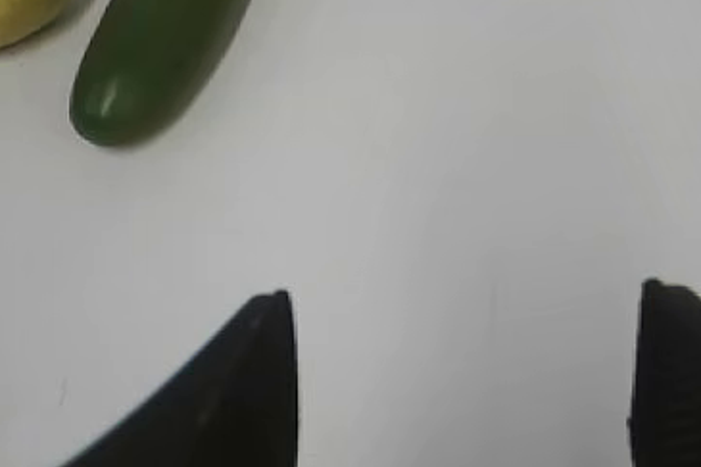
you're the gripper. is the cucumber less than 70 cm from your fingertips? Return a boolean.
true
